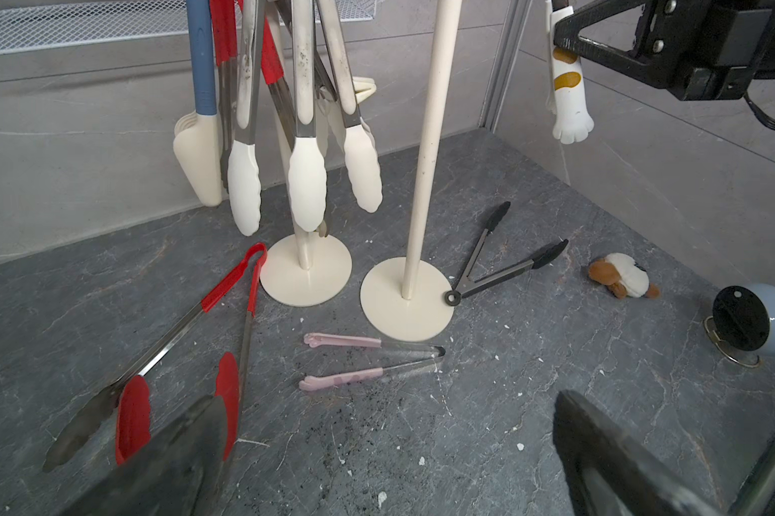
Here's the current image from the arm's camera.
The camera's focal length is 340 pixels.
Prompt: Where should a text box go to avoid covering the small brown-and-white plush at (616,271), left or right?
1: left
2: right
Response: 1: left

Prompt: To keep a napkin apart from the rack at (49,26), which side of the photo, right or left, should it be placed on?
1: right
2: left
Response: 1: right

